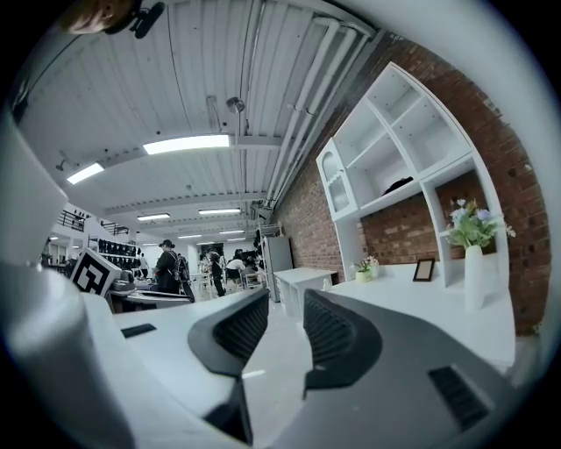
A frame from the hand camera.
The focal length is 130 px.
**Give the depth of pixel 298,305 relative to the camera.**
1.57m

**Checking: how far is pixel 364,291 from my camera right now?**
0.67m

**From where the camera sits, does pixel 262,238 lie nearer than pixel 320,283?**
no

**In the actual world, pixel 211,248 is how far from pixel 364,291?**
4.35m

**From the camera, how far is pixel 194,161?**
2.07m

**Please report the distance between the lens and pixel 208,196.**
3.32m

